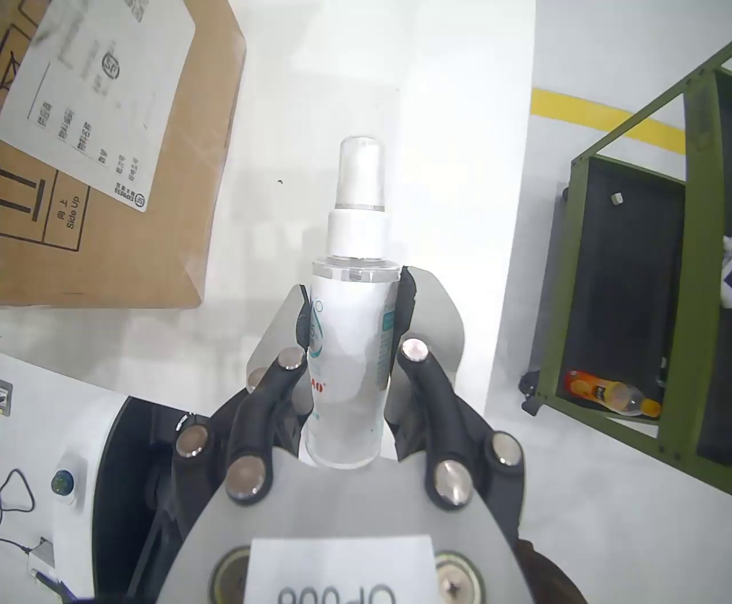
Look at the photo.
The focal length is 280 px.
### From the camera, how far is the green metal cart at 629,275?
~675mm.

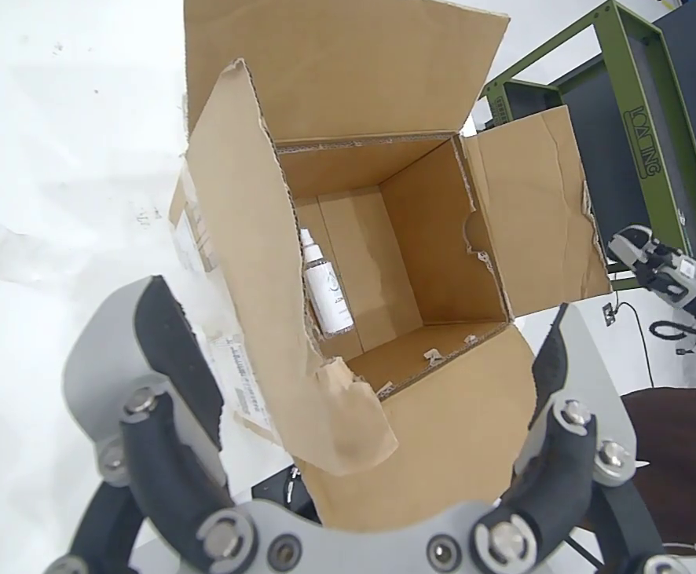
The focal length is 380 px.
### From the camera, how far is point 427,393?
~348mm.

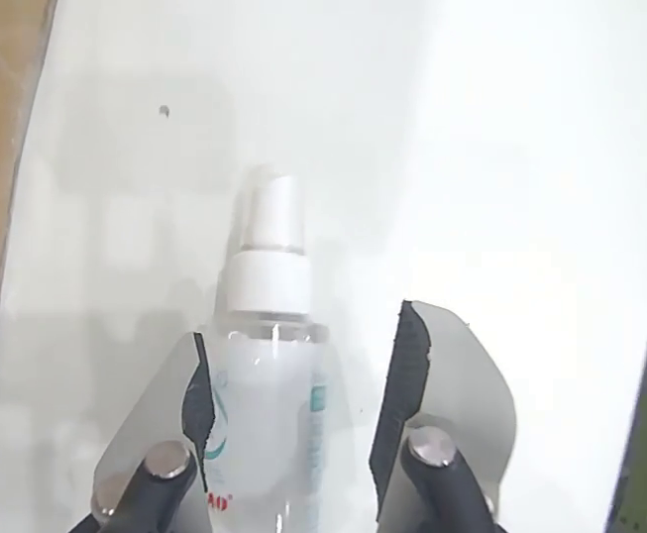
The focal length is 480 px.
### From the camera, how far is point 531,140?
~180mm.

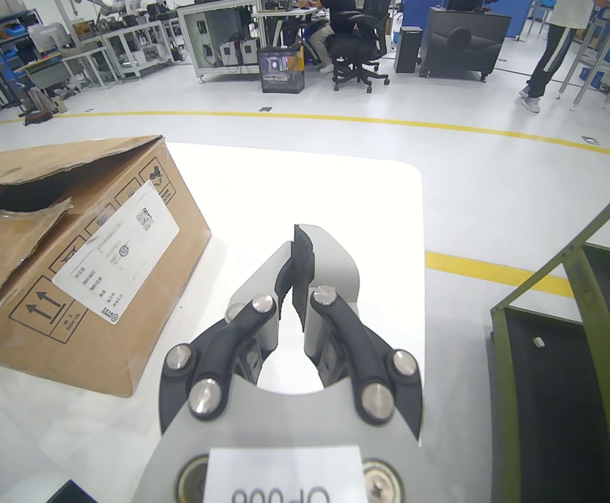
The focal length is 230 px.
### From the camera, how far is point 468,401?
~662mm.

